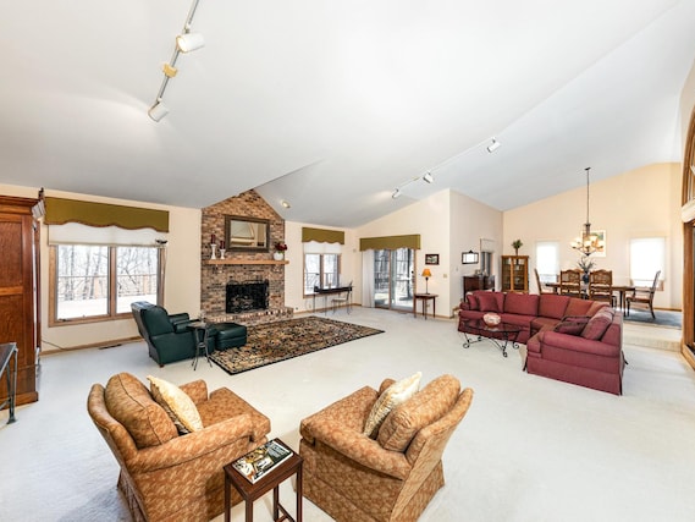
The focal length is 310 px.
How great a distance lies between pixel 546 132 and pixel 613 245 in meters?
5.48

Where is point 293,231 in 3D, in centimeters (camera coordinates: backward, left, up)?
(-822, 142, 78)

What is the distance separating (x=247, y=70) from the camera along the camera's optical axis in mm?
2931

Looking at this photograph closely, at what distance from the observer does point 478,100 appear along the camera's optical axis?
12.9 feet

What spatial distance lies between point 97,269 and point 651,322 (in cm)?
1051

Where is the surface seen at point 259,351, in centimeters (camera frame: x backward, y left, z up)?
(-484, 137, -141)

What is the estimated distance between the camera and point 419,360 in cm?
455

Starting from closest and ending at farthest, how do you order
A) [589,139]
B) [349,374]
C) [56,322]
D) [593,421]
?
[593,421], [349,374], [56,322], [589,139]

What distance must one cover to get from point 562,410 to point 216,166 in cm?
536

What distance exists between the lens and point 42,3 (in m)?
2.15

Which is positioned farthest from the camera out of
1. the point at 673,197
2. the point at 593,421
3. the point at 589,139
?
the point at 673,197

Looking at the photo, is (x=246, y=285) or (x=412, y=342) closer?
(x=412, y=342)

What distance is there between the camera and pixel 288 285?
8087 mm

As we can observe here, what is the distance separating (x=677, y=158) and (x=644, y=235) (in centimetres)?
196

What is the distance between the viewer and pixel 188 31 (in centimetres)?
224

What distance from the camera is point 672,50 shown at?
3618 mm

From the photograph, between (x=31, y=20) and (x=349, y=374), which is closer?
(x=31, y=20)

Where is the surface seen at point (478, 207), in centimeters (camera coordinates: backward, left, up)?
(-898, -385, 158)

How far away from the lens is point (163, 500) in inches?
60.6

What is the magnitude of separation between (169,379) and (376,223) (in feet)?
21.8

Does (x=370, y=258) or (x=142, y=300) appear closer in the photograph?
(x=142, y=300)

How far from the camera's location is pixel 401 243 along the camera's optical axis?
8462 millimetres

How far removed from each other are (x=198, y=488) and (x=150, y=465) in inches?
14.3
